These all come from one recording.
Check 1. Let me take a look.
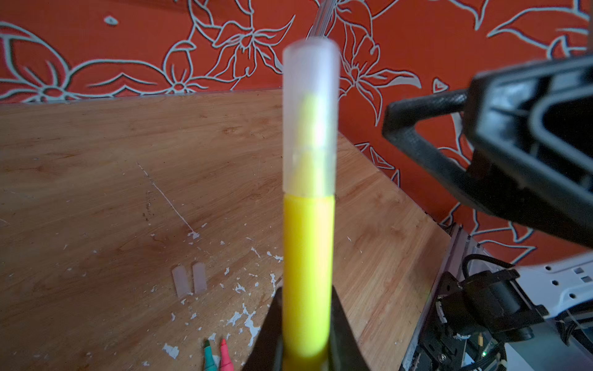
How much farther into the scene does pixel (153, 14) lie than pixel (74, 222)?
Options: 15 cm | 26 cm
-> 15 cm
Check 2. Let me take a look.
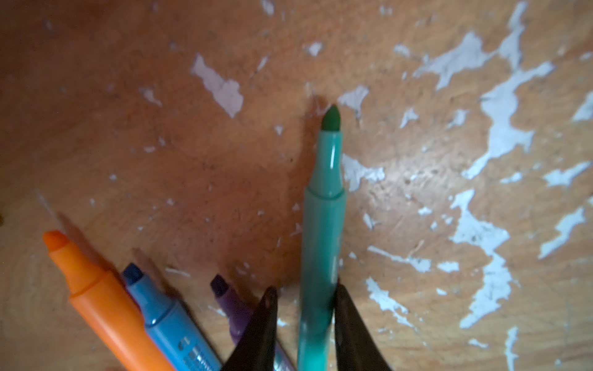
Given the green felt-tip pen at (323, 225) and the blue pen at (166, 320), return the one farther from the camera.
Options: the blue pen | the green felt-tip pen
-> the blue pen
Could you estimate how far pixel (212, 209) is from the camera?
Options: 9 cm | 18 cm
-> 9 cm
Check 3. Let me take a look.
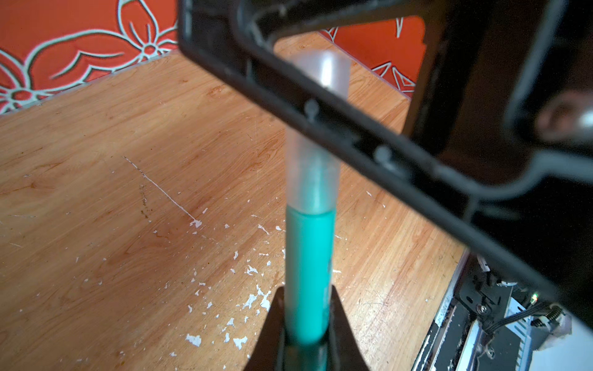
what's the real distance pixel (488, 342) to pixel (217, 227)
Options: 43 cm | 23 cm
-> 43 cm
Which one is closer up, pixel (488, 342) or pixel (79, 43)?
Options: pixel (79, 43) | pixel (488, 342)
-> pixel (488, 342)
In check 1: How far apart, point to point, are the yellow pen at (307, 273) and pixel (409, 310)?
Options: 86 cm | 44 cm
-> 44 cm
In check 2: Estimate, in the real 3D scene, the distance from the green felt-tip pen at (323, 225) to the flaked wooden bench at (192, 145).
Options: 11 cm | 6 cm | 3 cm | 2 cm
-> 6 cm
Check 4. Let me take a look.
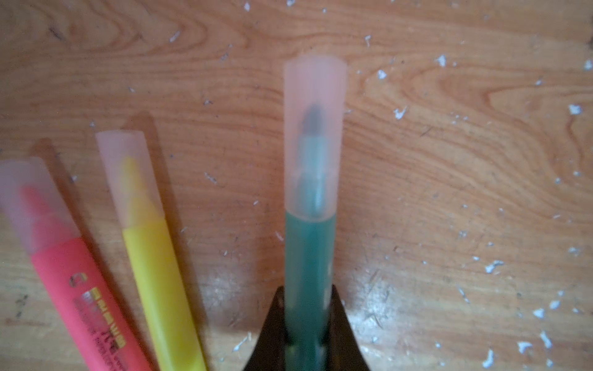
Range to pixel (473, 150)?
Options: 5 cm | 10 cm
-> 10 cm
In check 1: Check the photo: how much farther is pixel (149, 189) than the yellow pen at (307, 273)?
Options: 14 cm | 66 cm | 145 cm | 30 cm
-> 30 cm
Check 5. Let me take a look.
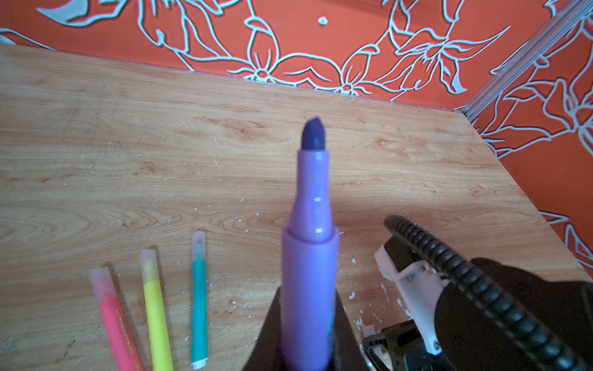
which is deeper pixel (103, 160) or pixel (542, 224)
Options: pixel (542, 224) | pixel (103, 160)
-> pixel (542, 224)
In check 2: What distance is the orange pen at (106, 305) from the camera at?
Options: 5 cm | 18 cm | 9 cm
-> 9 cm
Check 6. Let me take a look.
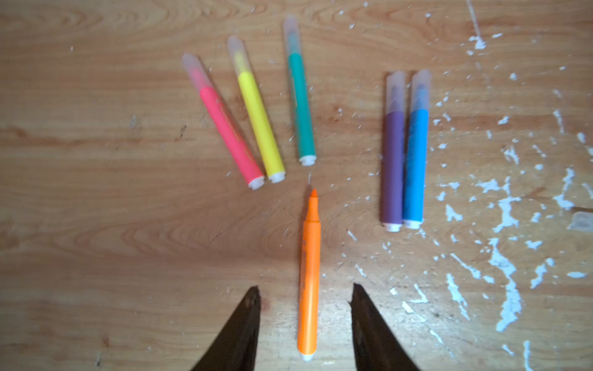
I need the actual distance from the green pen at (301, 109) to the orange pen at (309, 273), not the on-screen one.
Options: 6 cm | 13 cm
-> 13 cm
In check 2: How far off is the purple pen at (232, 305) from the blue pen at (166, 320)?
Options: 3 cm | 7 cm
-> 3 cm
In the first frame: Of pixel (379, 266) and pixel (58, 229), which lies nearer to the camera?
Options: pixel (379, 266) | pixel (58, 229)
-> pixel (58, 229)
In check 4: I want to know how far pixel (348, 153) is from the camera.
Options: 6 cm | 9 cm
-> 9 cm
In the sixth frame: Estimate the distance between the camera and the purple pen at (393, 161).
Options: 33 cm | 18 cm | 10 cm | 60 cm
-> 18 cm
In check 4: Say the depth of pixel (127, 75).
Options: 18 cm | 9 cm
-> 9 cm
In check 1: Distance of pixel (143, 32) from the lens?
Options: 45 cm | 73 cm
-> 45 cm
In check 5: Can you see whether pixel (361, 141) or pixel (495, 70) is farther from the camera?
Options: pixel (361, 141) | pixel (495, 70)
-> pixel (495, 70)
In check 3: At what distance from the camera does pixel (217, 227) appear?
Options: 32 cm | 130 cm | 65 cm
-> 32 cm
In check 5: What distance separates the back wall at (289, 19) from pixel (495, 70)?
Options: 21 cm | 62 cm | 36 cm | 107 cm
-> 62 cm
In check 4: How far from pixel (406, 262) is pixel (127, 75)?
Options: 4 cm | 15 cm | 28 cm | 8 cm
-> 15 cm
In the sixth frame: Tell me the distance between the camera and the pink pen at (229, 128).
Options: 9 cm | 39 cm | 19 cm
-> 19 cm
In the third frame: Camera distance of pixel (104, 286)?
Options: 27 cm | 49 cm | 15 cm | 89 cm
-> 27 cm
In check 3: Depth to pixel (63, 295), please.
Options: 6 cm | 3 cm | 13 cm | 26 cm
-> 26 cm
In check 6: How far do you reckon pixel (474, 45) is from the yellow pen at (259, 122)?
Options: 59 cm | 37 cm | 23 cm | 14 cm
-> 23 cm
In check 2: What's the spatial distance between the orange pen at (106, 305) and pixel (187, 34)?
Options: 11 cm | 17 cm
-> 11 cm
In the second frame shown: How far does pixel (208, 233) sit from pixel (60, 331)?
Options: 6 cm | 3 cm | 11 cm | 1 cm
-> 11 cm
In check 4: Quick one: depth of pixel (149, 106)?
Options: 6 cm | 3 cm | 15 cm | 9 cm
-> 9 cm
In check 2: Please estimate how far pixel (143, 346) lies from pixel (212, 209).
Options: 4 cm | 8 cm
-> 8 cm
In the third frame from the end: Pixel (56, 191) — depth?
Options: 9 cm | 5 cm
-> 9 cm
